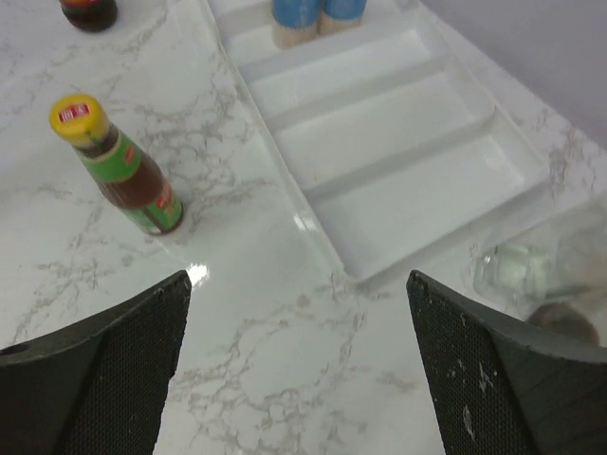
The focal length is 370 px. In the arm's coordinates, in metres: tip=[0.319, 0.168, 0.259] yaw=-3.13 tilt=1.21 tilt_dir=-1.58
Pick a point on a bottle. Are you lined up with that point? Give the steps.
Bottle: at (129, 179)
Going straight down, the gripper lands at: (285, 330)
Error right in the picture ≈ -0.128 m
Error up in the picture ≈ 0.106 m
Picture right, in the arm's axes = (cos(yaw), sin(yaw)) = (cos(-3.13), sin(-3.13)) = (-1.000, -0.012)
Picture up, in the arm's axes = (-sin(yaw), cos(yaw)) = (0.012, -1.000)
Move = error right · picture right + error up · picture up = -0.128 · (-1.000, -0.012) + 0.106 · (0.012, -1.000) = (0.129, -0.104) m
New position = tip + move = (0.319, 0.168) + (0.129, -0.104) = (0.448, 0.064) m
Length of the move = √(0.129² + (-0.104)²) = 0.166 m
Lined up (within 0.02 m)? 0.166 ≥ 0.02, so no
